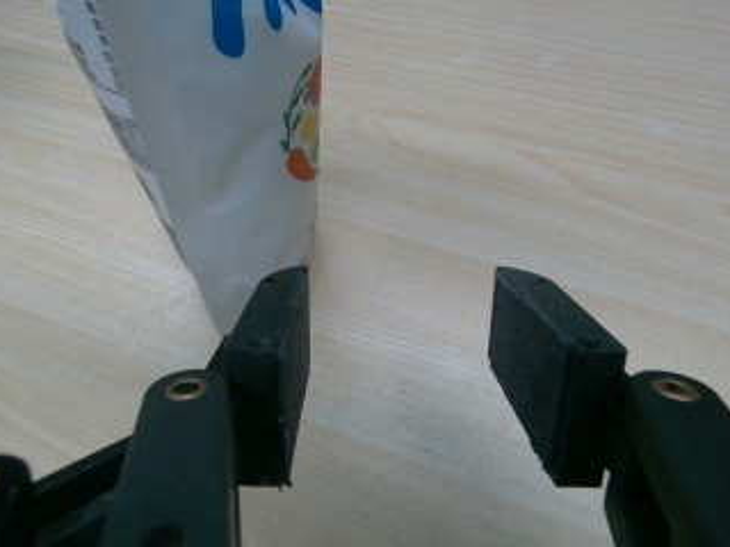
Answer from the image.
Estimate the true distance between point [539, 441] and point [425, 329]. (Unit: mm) Looks like 90 mm.
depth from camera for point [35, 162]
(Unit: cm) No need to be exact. Estimated at 22 cm.
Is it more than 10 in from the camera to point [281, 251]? No.
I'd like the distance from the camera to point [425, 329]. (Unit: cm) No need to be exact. Looks like 17 cm.
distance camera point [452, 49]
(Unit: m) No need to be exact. The depth is 0.28 m.
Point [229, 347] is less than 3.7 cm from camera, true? No.
